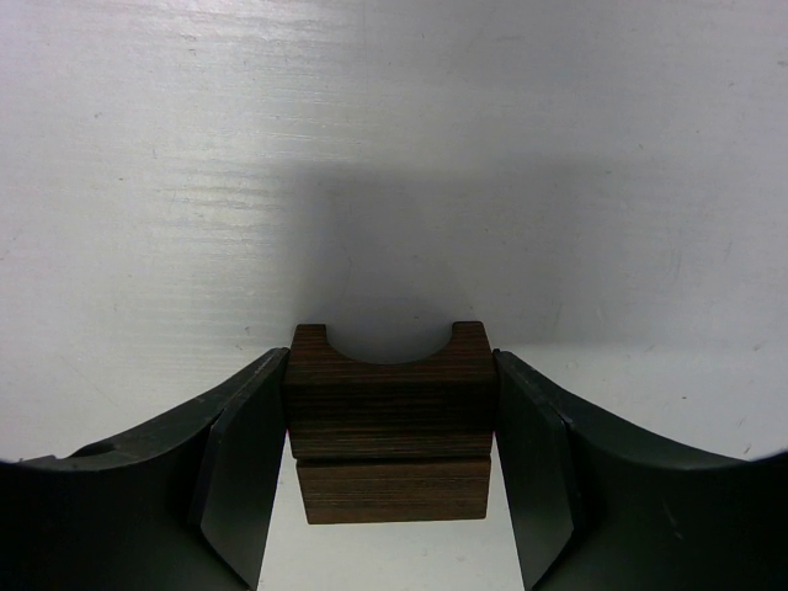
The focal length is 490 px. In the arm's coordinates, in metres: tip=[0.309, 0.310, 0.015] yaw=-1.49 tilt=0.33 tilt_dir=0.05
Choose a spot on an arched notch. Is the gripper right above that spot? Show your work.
Arched notch: pixel (392, 388)
Spot straight below the gripper: (389, 361)
Offset right in the image ≈ 0.000 m
Offset up in the image ≈ 0.004 m
Image right, in the arm's axes = (cos(yaw), sin(yaw)) = (cos(-1.49), sin(-1.49)) = (0.081, -0.997)
Image up, in the arm's axes = (-sin(yaw), cos(yaw)) = (0.997, 0.081)
Move = offset right * image right + offset up * image up = 0.000 * (0.081, -0.997) + 0.004 * (0.997, 0.081) = (0.004, 0.000) m
Target = tip + move = (0.309, 0.310) + (0.004, 0.000) = (0.313, 0.310) m
Length of the move = sqrt(0.004^2 + 0.000^2) = 0.004 m
Lined up (within 0.02 m)? 0.004 < 0.02, so yes
